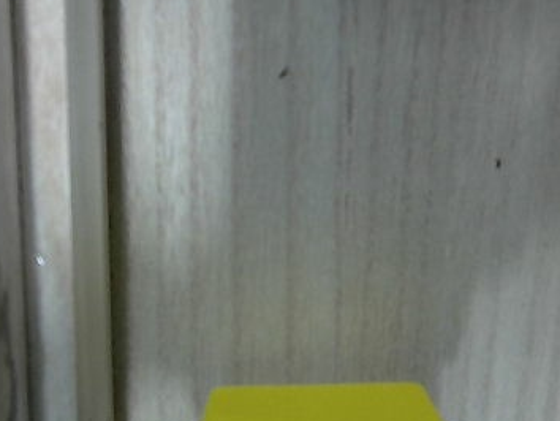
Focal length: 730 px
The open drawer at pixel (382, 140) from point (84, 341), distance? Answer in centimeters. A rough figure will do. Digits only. 8
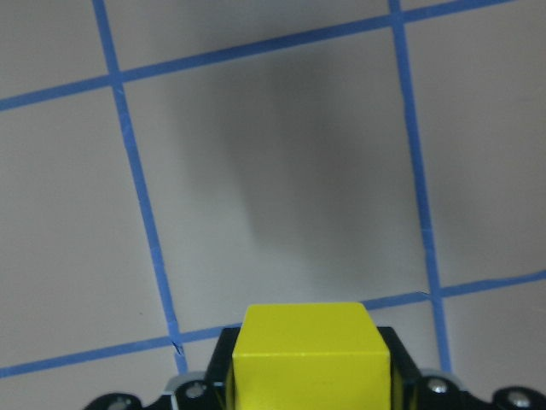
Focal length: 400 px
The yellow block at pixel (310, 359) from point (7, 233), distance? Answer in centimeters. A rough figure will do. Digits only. 33
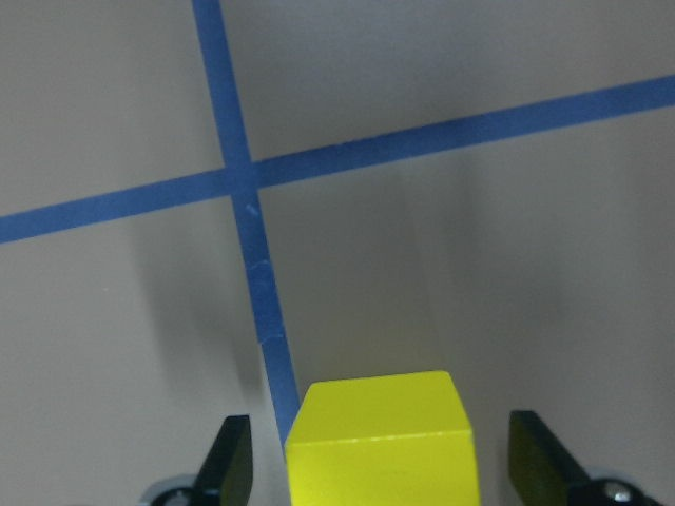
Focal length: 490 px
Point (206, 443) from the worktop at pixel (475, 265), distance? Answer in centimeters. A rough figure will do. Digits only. 12
